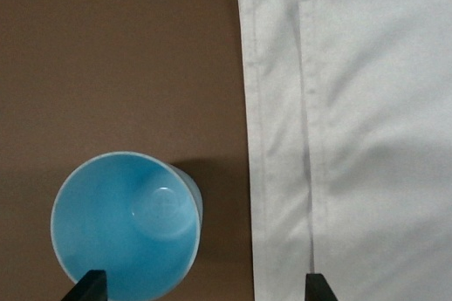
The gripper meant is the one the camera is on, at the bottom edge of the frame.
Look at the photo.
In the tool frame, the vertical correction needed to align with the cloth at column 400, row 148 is 6.4 cm up.
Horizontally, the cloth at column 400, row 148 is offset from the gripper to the right.
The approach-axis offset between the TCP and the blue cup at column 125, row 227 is 7.6 cm.
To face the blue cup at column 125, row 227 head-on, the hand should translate 6.2 cm to the left and 0.9 cm up.
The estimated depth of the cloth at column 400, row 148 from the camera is 23.6 cm.
